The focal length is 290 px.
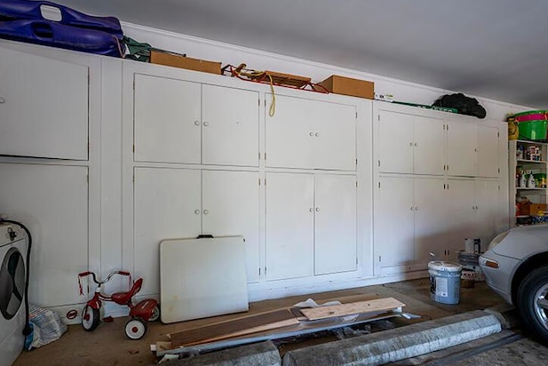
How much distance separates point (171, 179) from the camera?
2540 millimetres

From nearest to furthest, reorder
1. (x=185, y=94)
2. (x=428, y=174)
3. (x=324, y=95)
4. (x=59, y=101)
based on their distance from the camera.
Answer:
1. (x=59, y=101)
2. (x=185, y=94)
3. (x=324, y=95)
4. (x=428, y=174)

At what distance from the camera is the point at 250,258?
2.80 metres

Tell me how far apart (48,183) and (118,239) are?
2.18 ft

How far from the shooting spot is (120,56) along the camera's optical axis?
241 centimetres

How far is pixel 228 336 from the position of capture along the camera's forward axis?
194 centimetres

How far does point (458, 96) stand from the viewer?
4129 millimetres

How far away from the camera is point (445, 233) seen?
3.86 metres

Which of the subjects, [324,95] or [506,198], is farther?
[506,198]

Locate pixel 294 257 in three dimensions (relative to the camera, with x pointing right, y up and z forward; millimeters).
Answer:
(211, -770, 2976)

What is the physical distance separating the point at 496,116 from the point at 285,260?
15.7ft

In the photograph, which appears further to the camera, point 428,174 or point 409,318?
point 428,174

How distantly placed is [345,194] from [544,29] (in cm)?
241

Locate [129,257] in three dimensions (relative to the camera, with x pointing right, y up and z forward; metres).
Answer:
(-1.21, -0.62, 2.39)

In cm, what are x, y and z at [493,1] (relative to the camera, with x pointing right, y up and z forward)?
(176, 146, 233)

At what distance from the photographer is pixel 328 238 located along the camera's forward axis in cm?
314

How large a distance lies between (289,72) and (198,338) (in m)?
2.93

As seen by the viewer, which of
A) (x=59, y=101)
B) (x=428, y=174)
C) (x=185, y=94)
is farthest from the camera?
(x=428, y=174)

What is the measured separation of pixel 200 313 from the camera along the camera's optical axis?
2.45 m

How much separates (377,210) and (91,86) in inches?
123

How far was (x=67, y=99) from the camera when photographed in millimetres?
2199

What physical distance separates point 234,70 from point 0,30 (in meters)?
1.75

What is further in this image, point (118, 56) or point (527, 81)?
point (527, 81)
